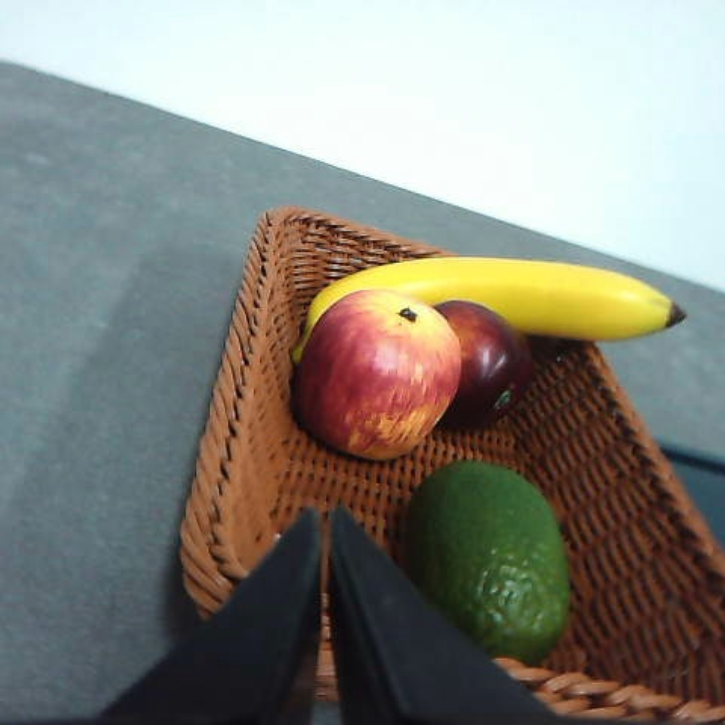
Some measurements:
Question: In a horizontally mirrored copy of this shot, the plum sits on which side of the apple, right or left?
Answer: Left.

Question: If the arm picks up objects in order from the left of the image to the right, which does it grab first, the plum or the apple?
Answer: The apple.

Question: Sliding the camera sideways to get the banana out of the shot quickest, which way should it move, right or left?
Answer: Left.

